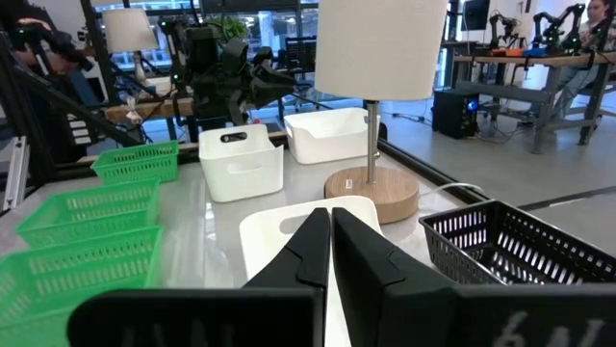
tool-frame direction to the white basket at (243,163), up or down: down
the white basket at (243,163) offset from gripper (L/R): 11.3cm to the left
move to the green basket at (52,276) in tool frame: 30.6cm to the left, 18.1cm down and 19.7cm forward
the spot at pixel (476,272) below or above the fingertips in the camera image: below
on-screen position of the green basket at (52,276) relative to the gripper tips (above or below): below
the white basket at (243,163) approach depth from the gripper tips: 37.3cm
